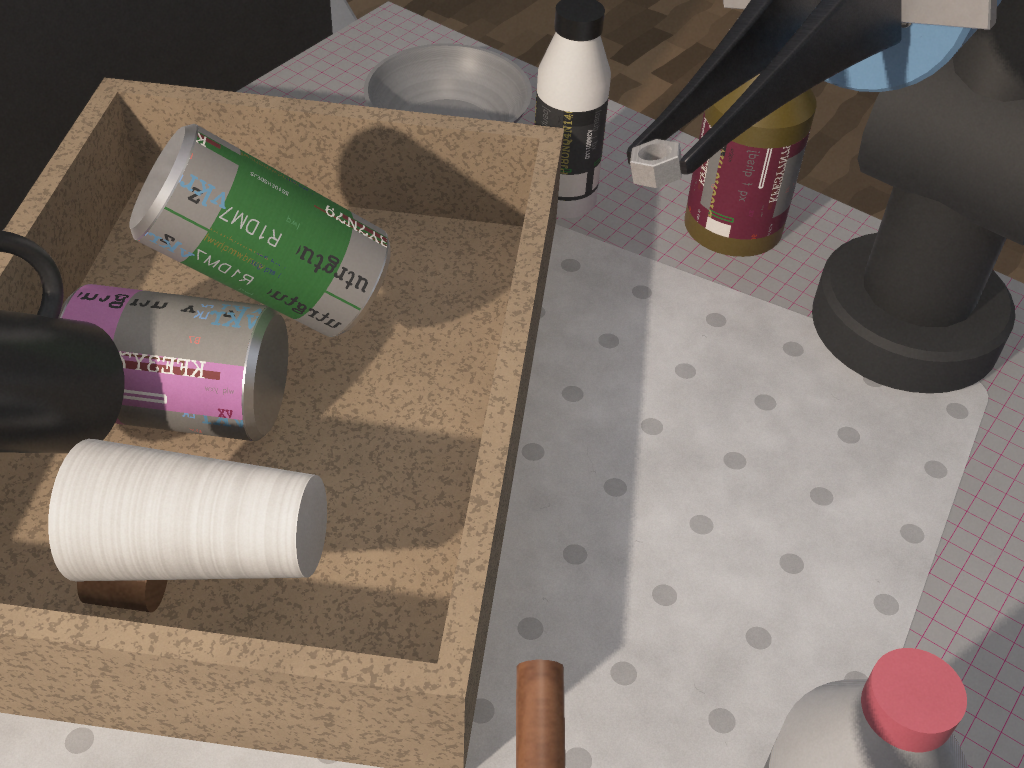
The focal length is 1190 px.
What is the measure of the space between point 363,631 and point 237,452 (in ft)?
0.447

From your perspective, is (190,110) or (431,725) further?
(190,110)

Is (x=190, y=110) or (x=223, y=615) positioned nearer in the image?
(x=223, y=615)

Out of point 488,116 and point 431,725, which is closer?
point 431,725

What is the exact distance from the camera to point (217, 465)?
532 millimetres

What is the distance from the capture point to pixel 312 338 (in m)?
0.719

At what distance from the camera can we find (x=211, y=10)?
0.949 meters

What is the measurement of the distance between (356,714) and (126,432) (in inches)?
9.64

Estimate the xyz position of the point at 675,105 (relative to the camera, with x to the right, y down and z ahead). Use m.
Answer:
(0.046, -0.078, 0.334)

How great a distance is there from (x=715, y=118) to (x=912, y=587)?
0.304 m

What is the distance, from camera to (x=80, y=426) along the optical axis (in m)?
0.576

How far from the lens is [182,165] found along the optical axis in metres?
0.575

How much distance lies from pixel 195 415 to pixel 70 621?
150 mm

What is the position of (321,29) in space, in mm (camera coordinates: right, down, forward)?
(-171, -318, 1068)

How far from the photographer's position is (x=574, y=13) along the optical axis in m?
0.719

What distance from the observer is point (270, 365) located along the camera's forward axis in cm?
64.3

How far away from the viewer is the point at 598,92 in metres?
0.745
